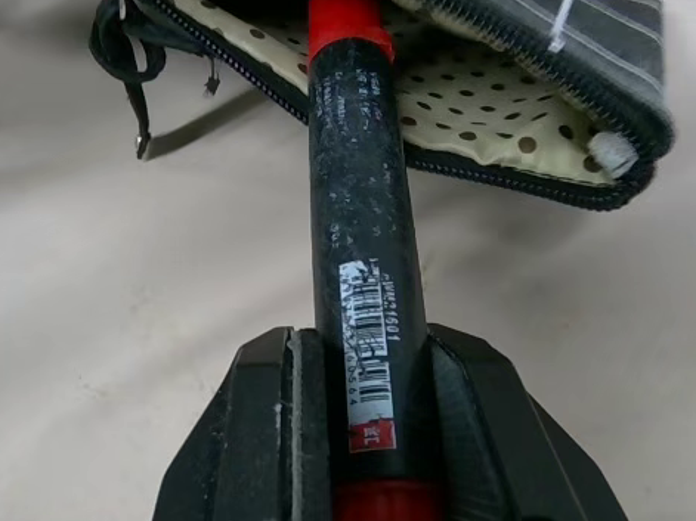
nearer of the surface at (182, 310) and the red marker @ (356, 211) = The red marker @ (356, 211).
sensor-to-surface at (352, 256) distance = 4 inches.
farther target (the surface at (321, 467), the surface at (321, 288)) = The surface at (321, 288).
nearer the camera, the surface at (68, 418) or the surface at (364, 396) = The surface at (364, 396).
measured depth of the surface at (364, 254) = 4 inches.
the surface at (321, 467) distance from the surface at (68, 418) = 6 inches.
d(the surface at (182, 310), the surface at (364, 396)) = 5 inches.
